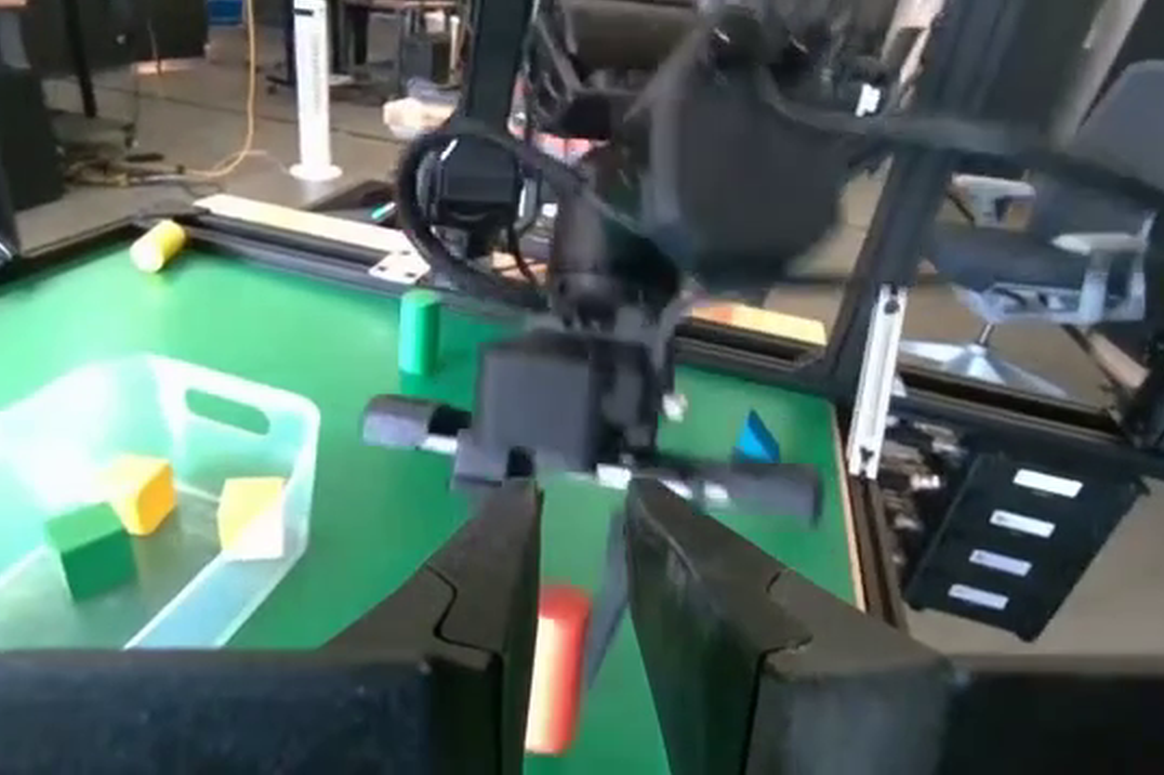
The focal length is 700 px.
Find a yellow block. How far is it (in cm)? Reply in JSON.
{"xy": [141, 494], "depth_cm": 36.2}
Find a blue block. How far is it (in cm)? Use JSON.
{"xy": [751, 440], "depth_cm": 50.0}
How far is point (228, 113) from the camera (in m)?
4.87
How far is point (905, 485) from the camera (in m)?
0.61
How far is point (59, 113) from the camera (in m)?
4.11
